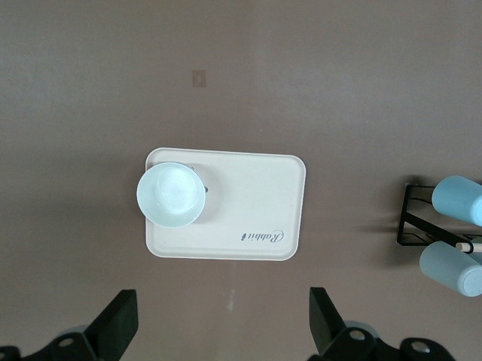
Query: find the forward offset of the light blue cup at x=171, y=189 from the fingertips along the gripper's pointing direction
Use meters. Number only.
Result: 0.391
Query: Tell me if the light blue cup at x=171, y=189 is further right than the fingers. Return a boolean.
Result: false
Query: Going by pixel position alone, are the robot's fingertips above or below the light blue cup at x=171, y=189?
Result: below
